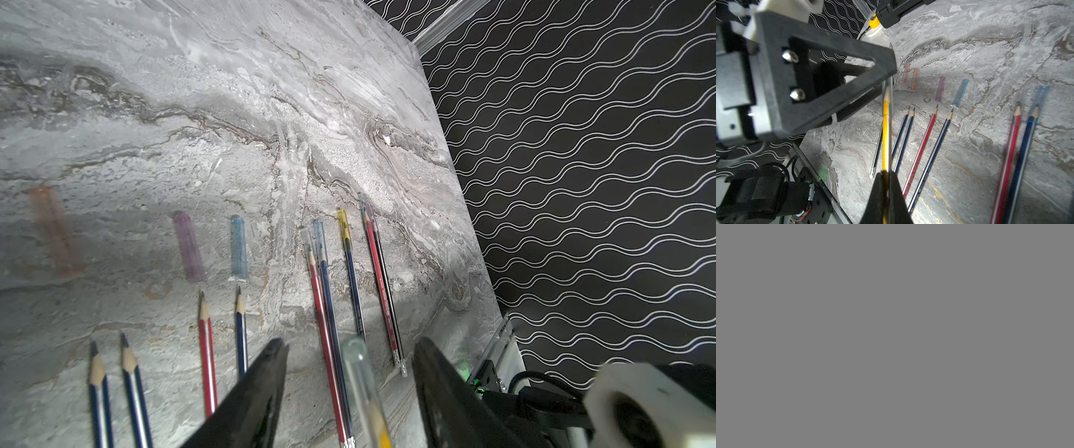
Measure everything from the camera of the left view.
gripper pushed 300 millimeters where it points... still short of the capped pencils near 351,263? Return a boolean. false
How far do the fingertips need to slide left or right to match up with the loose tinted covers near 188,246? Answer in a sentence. With respect to the gripper tips, the lateral displacement of the loose tinted covers near 188,246 is 116 millimeters left.
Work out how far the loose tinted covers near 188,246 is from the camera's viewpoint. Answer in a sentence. The camera is separated from the loose tinted covers near 188,246 by 177 millimeters.
